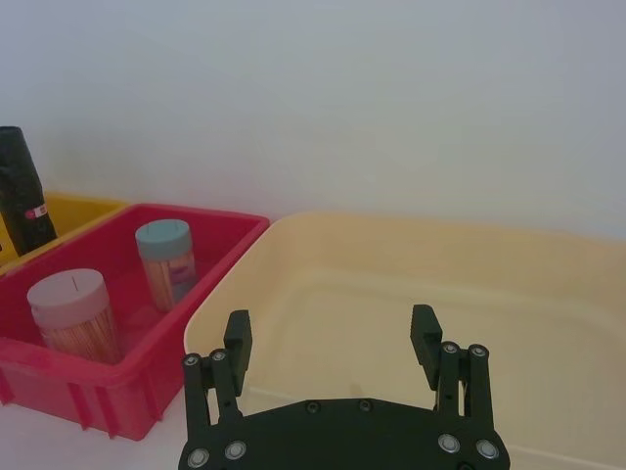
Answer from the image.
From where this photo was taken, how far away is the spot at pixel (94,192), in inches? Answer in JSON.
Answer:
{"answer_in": 19}
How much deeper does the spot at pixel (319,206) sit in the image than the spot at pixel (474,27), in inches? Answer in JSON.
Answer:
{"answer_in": 5}
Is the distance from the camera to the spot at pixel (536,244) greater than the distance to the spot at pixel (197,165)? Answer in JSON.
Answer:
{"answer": false}
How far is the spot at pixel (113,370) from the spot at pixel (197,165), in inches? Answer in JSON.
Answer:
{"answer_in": 11}
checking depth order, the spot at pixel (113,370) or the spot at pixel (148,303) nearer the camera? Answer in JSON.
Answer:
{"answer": "spot at pixel (113,370)"}
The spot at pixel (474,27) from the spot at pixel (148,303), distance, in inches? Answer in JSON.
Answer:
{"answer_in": 16}
